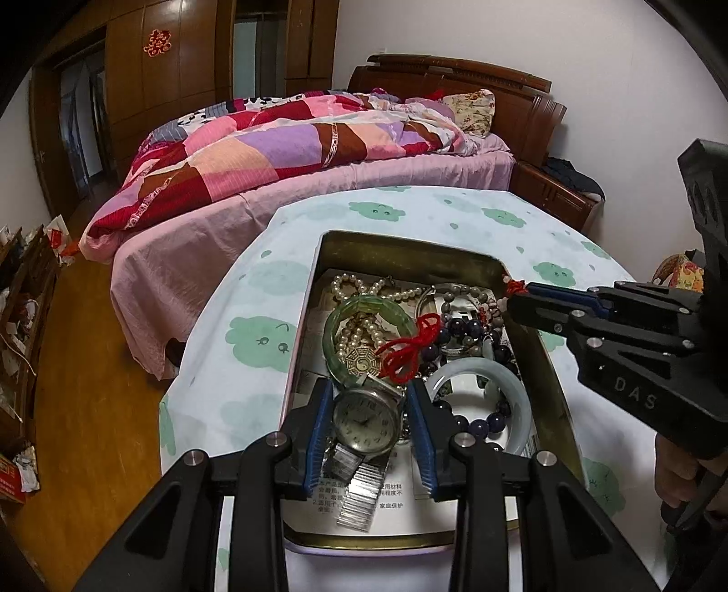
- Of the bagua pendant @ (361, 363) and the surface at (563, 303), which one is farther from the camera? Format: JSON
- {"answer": "bagua pendant @ (361, 363)"}
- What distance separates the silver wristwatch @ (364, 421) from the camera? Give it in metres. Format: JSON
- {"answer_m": 0.119}
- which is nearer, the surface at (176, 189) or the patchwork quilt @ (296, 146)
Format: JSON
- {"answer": "surface at (176, 189)"}
